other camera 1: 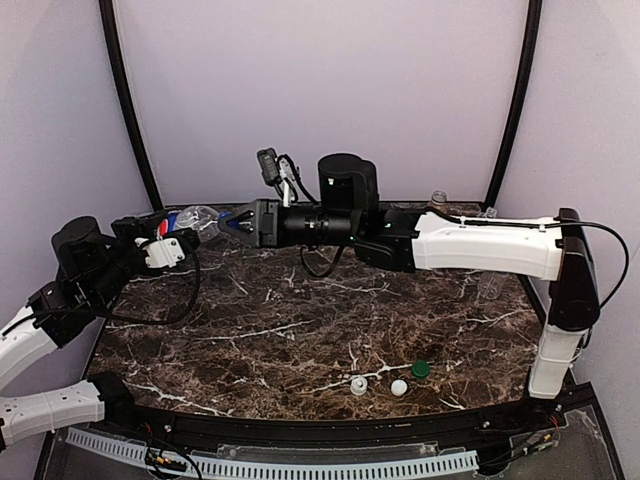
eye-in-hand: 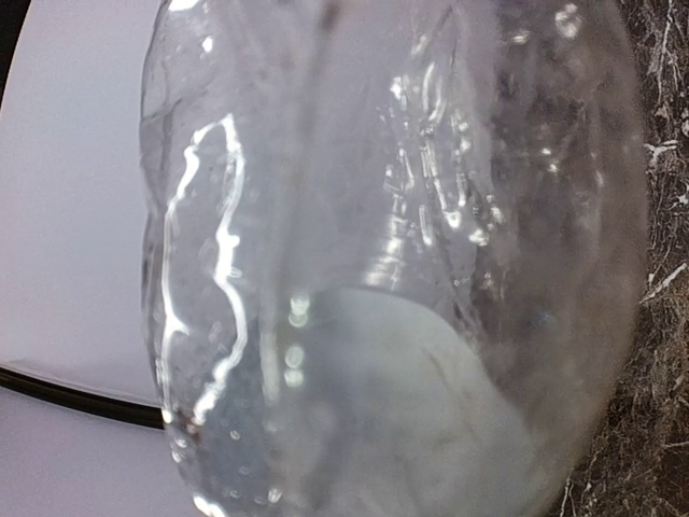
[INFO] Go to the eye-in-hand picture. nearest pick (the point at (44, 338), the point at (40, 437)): The point at (40, 437)
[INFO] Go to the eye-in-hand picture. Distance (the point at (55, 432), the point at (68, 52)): 67.1 cm
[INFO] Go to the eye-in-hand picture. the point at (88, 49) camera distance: 48.0 cm
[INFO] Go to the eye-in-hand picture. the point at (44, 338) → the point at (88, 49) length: 54.0 cm
